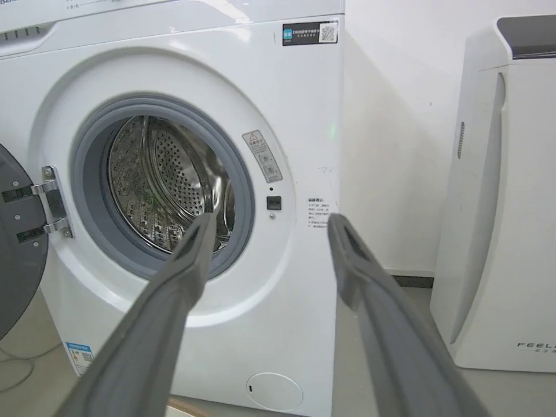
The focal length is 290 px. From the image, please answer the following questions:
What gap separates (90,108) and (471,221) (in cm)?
74.2

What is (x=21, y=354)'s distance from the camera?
76.5cm

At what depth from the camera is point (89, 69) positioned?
1.374 feet

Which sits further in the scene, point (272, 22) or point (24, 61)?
point (24, 61)

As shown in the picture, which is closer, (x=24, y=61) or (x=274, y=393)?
(x=24, y=61)

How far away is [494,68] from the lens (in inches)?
19.03

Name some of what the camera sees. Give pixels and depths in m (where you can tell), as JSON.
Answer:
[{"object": "big white front-loading washing machine", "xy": [174, 76], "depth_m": 0.400}, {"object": "grey rubber ring", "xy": [103, 229]}, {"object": "metal hinge", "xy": [51, 208], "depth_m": 0.497}]

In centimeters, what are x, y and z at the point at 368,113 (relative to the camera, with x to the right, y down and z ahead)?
(25.8, -27.2, 82.2)

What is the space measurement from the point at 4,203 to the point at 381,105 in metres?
0.87

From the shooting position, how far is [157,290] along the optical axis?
7.7 centimetres

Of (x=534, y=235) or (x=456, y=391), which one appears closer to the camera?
(x=456, y=391)

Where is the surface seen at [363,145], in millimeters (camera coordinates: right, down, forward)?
(254, -187, 855)

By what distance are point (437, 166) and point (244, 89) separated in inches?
27.05

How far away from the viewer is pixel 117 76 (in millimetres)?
415

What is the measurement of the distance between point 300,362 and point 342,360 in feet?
0.86

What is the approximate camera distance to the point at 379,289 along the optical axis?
76 mm

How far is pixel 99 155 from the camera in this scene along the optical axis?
19.60 inches

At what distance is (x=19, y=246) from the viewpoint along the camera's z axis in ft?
1.49
